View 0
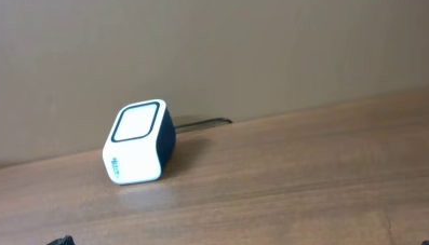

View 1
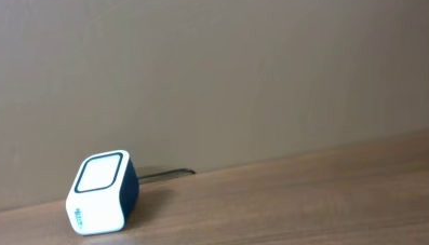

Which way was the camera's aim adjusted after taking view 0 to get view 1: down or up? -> up
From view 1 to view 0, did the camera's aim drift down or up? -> down
